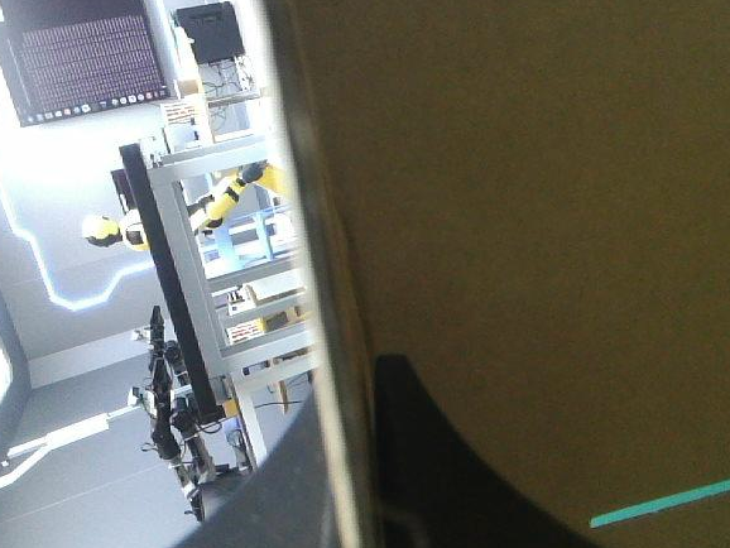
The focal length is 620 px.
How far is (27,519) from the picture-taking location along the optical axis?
4194 millimetres

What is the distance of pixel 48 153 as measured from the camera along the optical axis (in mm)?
4757

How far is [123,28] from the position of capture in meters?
4.663

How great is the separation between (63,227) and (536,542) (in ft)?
17.931

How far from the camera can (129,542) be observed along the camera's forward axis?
3973mm

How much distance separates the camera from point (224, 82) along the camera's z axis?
15.073 feet

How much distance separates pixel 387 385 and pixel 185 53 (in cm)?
481.5

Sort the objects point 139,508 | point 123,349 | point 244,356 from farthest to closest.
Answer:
point 123,349 → point 139,508 → point 244,356

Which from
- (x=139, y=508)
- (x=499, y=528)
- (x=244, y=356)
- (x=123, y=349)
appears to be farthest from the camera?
(x=123, y=349)

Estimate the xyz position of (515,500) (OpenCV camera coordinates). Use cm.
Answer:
(1.7, 2.5, 7.1)

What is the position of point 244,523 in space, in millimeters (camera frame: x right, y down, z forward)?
(-13, 27, 69)

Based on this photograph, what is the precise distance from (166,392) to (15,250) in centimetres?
232.5

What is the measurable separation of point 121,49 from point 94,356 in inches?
99.04

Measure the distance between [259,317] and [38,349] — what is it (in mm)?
2742

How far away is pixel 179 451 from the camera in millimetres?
3483

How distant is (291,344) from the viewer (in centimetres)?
324.8

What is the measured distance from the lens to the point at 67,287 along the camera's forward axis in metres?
5.090

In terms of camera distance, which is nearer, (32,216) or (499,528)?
(499,528)

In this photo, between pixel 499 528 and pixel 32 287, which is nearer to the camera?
pixel 499 528

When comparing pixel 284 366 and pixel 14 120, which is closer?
pixel 284 366

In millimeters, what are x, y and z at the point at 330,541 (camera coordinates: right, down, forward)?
(-4, 27, 66)

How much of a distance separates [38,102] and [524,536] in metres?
5.358

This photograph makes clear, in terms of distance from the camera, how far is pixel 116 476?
4.443 m
